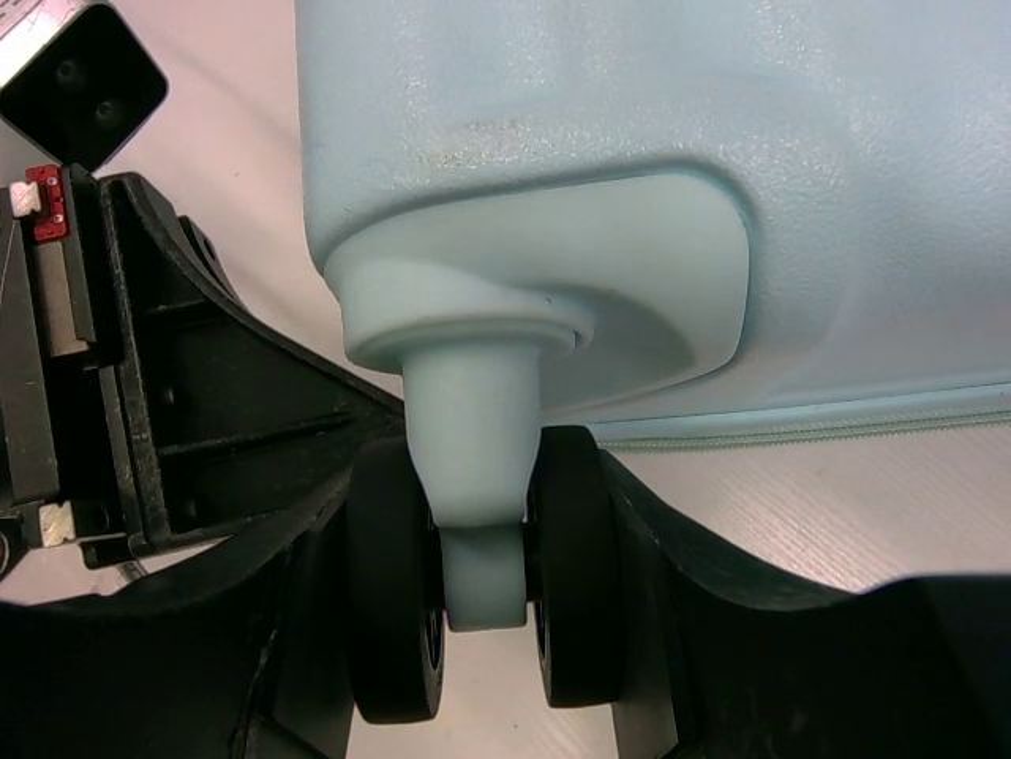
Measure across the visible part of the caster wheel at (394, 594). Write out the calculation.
Physical size ~ 4.9 cm
Opposite edges: (388, 440), (400, 723)
Size in pixels = sqrt((400 - 388)**2 + (723 - 440)**2) = 283 px
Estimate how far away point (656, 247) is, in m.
0.100
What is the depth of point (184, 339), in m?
0.165
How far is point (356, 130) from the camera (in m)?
0.094
